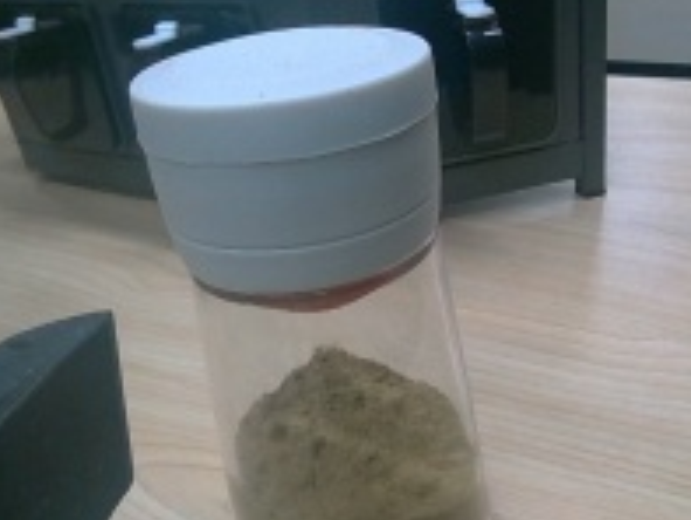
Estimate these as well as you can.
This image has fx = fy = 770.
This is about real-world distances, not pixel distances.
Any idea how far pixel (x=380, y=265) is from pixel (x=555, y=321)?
About 18.2 centimetres, straight-line.
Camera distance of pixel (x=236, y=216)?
Pixel (x=236, y=216) sits about 13.4 centimetres away.
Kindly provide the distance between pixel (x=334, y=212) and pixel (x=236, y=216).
Roughly 1.7 centimetres in a straight line.
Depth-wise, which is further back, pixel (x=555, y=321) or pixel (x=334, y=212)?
That's pixel (x=555, y=321).
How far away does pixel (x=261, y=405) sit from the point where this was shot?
I'd say 15.7 centimetres.
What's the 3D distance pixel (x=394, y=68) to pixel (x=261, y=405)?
The distance is about 7.2 centimetres.
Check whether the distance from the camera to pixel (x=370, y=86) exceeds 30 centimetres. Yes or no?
no
